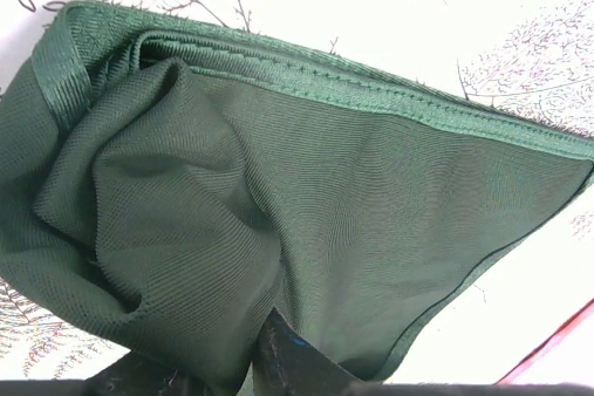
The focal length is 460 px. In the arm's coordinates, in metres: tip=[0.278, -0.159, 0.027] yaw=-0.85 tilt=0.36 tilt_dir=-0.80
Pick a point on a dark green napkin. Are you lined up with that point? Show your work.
Dark green napkin: pixel (177, 177)
Going straight down, the gripper lands at: (217, 271)
Gap right in the picture ≈ -0.013 m
Gap up in the picture ≈ 0.061 m
Picture right, in the arm's axes = (cos(yaw), sin(yaw)) = (cos(-0.85), sin(-0.85)) = (0.660, -0.751)
Picture up, in the arm's axes = (-sin(yaw), cos(yaw)) = (0.751, 0.660)
Move = gap right × picture right + gap up × picture up = -0.013 × (0.660, -0.751) + 0.061 × (0.751, 0.660) = (0.037, 0.050) m
Target = tip + move = (0.278, -0.159) + (0.037, 0.050) = (0.315, -0.109) m
Distance to move = √(0.037² + 0.050²) = 0.062 m
Lined up (within 0.02 m)? 0.062 ≥ 0.02, so no
